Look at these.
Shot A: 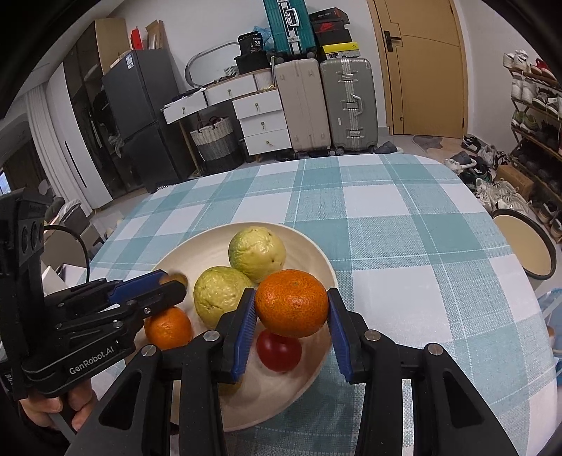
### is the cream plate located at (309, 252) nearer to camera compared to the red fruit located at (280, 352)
No

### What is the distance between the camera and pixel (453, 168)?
0.895 metres

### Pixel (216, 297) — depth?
0.132 metres

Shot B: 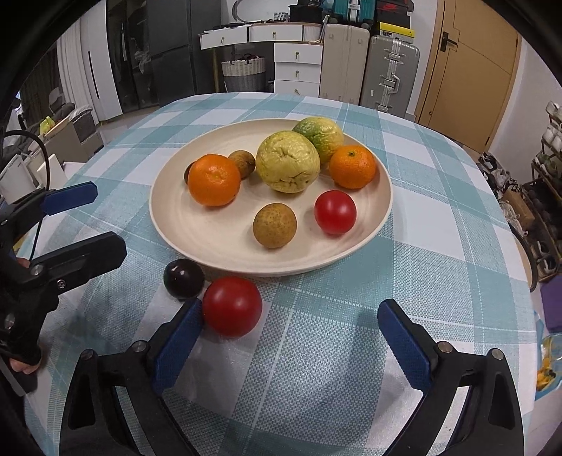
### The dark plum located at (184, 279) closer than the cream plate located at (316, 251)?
Yes

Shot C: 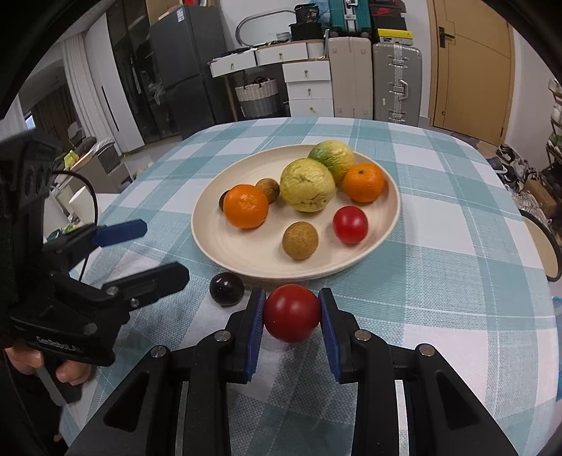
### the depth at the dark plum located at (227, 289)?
0.142 metres

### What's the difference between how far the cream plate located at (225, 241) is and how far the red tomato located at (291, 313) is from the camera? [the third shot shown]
0.094 metres

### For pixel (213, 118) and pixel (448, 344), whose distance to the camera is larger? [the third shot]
Pixel (213, 118)

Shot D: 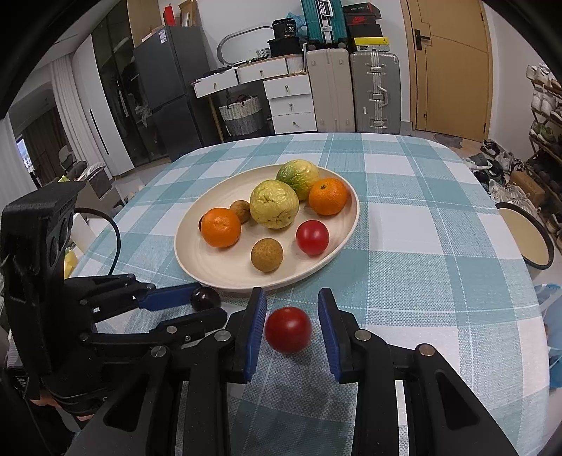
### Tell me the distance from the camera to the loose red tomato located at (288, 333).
0.115 metres

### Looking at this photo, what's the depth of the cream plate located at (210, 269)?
0.200 metres

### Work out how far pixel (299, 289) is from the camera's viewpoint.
0.175 metres

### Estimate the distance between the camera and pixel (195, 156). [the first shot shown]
1.770 metres

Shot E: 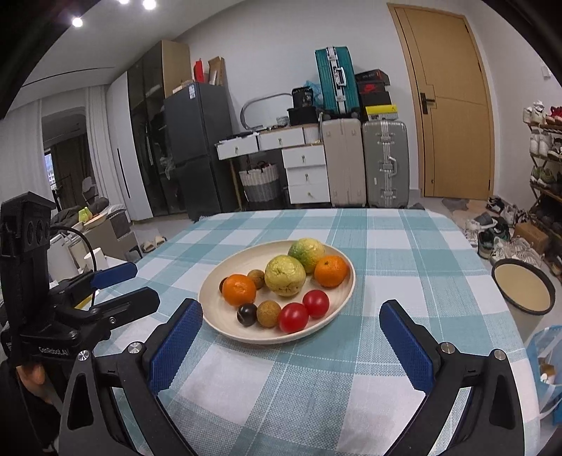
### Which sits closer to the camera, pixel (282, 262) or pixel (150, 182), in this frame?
Pixel (282, 262)

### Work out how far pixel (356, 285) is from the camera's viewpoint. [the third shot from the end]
0.151 metres

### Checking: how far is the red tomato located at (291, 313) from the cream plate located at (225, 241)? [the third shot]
0.118 metres

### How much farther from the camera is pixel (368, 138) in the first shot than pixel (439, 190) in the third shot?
1.135 metres

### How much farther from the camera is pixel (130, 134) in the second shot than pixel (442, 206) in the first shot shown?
0.074 metres

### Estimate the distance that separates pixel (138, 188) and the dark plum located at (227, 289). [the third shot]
0.347 metres

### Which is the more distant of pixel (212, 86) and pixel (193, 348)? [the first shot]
Pixel (212, 86)

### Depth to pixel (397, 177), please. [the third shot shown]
0.235 metres

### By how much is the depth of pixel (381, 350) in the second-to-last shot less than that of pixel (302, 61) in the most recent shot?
1.457 metres

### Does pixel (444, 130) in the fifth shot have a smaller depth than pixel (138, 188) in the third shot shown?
No

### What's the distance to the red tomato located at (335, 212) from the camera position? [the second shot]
0.133 metres

